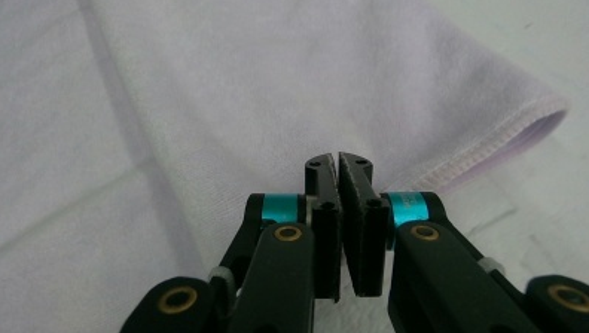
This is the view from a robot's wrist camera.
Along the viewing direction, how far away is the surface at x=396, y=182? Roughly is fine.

11 cm

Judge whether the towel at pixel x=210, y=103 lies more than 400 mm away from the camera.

No

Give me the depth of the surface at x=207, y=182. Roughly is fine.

14 cm

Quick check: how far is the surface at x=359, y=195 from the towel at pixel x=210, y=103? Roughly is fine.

11 cm

